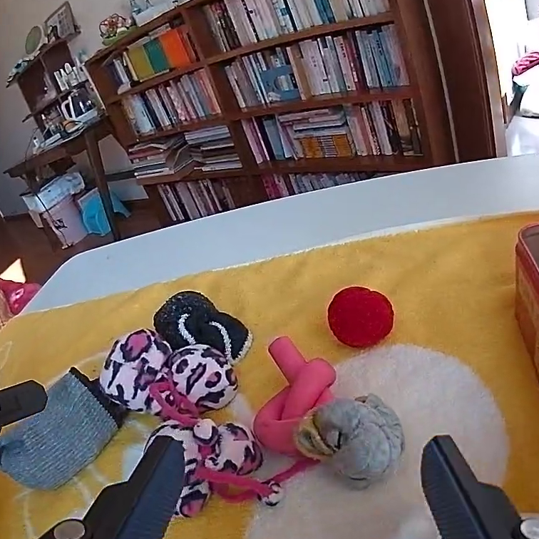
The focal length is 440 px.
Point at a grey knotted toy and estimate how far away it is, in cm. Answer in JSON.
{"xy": [355, 435], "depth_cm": 18.1}
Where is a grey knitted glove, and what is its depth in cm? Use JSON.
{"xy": [46, 448], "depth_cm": 24.4}
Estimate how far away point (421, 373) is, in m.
0.25
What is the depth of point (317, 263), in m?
0.39
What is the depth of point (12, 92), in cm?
253.0
